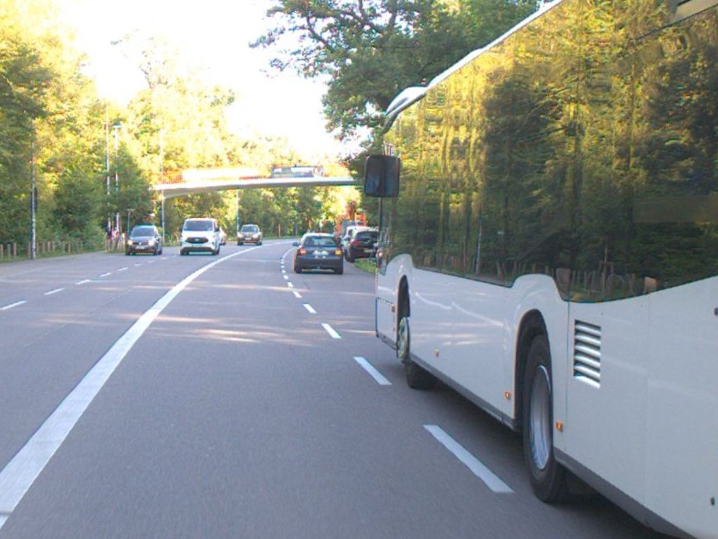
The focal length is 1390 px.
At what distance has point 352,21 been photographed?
57060mm

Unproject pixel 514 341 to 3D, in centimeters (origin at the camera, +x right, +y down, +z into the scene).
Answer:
(100, 44, 917)

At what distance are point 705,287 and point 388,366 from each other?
10.6 metres

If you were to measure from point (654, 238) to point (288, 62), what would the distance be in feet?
172

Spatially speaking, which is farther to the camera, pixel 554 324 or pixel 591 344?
pixel 554 324

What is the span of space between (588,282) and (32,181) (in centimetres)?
6419

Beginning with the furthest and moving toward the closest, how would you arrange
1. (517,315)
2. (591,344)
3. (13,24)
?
(13,24) > (517,315) > (591,344)

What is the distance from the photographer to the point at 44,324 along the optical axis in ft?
70.5

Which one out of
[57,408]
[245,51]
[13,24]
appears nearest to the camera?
[57,408]

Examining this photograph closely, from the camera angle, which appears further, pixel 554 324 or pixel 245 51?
pixel 245 51

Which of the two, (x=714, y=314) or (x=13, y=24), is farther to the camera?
(x=13, y=24)

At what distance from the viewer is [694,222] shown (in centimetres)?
580

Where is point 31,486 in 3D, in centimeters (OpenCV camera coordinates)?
(-196, 124, 819)

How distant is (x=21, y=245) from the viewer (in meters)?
72.1

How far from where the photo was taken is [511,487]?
863 cm

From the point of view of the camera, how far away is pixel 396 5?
2115 inches

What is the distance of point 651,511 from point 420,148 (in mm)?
7726

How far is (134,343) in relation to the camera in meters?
18.3

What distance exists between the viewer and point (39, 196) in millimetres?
76793

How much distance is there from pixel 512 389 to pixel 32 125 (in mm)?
61322

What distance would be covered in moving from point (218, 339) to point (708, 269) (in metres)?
14.4

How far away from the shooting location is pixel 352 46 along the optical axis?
177 feet

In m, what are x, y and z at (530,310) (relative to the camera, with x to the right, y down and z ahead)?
(1.06, 0.24, 8.76)
